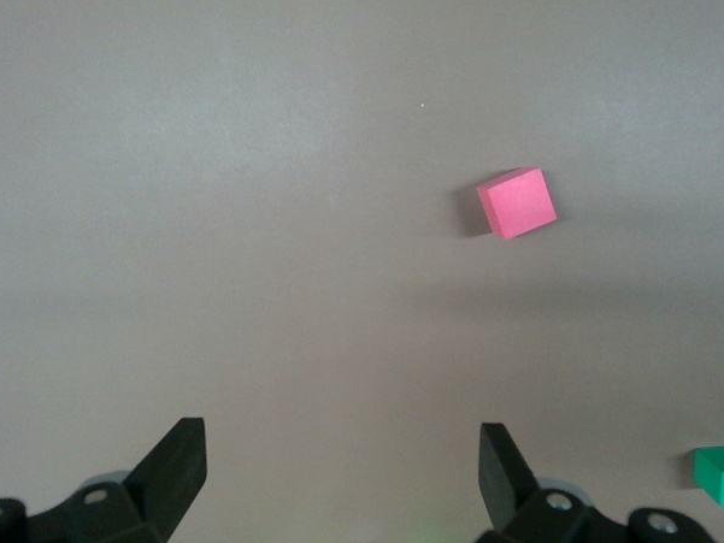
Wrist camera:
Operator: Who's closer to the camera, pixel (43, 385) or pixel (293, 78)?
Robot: That's pixel (293, 78).
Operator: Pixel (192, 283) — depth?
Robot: Roughly 58.9 centimeters.
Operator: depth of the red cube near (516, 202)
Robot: Somewhere near 49.0 centimeters.
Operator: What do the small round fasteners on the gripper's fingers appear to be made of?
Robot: They appear to be made of metal.
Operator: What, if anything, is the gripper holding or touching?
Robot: The gripper is not holding or touching any object.
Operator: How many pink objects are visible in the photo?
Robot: One pink object.
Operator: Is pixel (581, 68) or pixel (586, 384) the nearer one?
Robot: Pixel (581, 68) is the nearer one.
